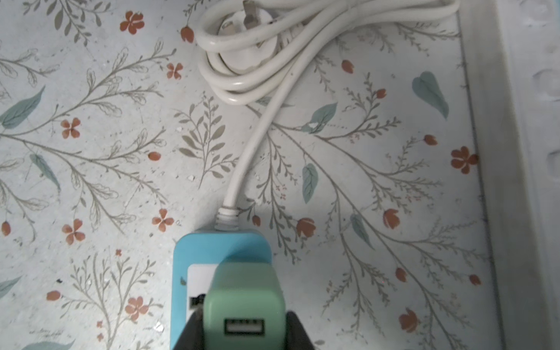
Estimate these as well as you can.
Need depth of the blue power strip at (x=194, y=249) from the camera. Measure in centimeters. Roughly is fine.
The camera is 12 cm from the blue power strip at (x=194, y=249).
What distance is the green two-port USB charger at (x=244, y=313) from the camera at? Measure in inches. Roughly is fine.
3 in from the camera.
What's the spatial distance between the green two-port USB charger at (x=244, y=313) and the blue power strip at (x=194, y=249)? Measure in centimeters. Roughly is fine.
Straight line: 5 cm.
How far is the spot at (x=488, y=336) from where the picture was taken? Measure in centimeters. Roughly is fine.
It's about 17 cm away.
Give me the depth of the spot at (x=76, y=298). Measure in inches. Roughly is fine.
Looks like 5 in.
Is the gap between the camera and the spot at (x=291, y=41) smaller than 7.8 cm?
no
